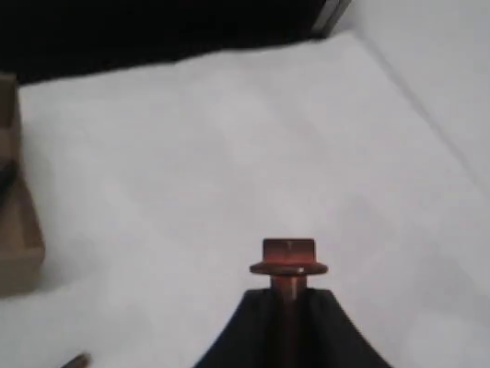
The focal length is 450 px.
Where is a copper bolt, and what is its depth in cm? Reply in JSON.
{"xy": [288, 262], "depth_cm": 10.8}
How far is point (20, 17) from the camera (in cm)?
39.7
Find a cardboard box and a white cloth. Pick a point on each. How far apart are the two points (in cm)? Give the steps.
Cardboard box: at (15, 237), depth ≈ 30.1 cm
White cloth: at (164, 168), depth ≈ 39.1 cm
Offset across the image ≈ 9.0 cm
Depth offset = 39.1 - 30.1 = 9.0 cm
Straight-line distance = √(offset across the image² + depth offset²) = √(9.0² + 9.0²) = 12.7 cm
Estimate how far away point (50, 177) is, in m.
0.34
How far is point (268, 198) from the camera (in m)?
0.43
